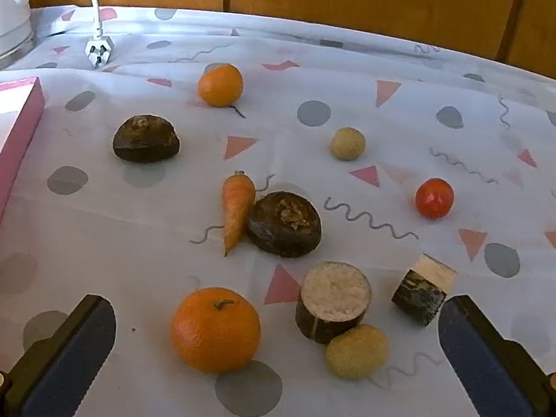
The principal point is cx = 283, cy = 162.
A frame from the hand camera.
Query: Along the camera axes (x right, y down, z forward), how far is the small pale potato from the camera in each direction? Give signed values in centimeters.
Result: (3.7, 7.6, 16.1)
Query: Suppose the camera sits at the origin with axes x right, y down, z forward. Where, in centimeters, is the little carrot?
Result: (-2.3, 1.8, 23.5)
